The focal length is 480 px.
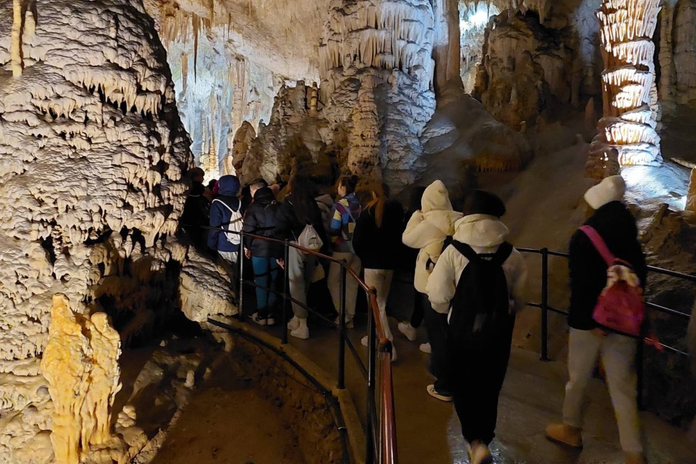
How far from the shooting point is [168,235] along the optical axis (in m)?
5.38

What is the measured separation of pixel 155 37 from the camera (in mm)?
5422

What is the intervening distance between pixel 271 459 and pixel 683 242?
489 cm

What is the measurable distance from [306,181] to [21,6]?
125 inches

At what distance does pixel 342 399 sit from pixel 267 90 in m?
16.0

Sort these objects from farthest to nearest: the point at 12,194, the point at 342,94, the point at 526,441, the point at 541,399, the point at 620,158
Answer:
the point at 342,94 > the point at 620,158 > the point at 12,194 > the point at 541,399 > the point at 526,441

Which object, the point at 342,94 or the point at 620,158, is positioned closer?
the point at 620,158

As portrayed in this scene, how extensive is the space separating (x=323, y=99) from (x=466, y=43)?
32.7 ft

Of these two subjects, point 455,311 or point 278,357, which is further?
point 278,357

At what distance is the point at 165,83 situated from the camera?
5.45m

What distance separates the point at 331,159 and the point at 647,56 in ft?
20.6

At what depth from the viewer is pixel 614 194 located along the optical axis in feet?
8.21

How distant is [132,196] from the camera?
4828 mm

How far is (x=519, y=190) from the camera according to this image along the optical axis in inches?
381

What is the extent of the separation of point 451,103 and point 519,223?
4.59 m

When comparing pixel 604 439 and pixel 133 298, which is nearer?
pixel 604 439

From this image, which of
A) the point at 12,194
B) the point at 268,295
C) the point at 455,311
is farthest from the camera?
the point at 268,295

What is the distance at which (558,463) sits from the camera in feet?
9.01

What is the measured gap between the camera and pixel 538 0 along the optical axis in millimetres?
13922

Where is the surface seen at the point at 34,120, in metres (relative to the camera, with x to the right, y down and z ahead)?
(-2.91, -1.03, 4.42)

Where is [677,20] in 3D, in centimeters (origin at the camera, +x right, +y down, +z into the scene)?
(910, -585, 1313)

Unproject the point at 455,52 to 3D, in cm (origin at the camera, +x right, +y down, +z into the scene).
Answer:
(283, -475, 1259)

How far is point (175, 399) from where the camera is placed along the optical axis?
464cm
